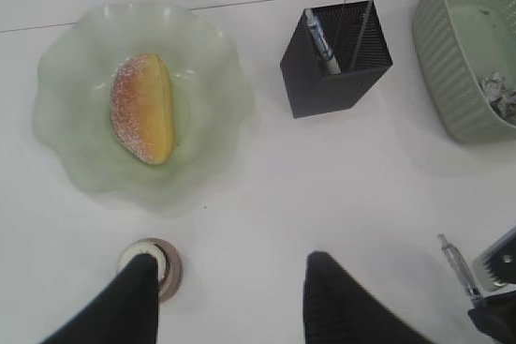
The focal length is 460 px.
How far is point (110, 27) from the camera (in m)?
0.492
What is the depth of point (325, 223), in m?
0.499
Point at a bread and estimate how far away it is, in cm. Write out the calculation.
Location: (144, 108)
Opposite edges: (136, 56), (146, 163)
Size in pixels = √((146 - 136)² + (163 - 56)²) = 107 px
Actual size ≈ 11.0 cm
Depth = focal length × actual size / size in pixels = 460 × 11.0 / 107 = 47.3 cm
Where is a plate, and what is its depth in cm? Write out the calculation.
Location: (64, 82)
Opposite edges: (60, 164), (225, 33)
Size in pixels = √((225 - 60)² + (164 - 33)²) = 211 px
Actual size ≈ 21.7 cm
Depth = focal length × actual size / size in pixels = 460 × 21.7 / 211 = 47.3 cm
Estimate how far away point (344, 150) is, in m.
0.524
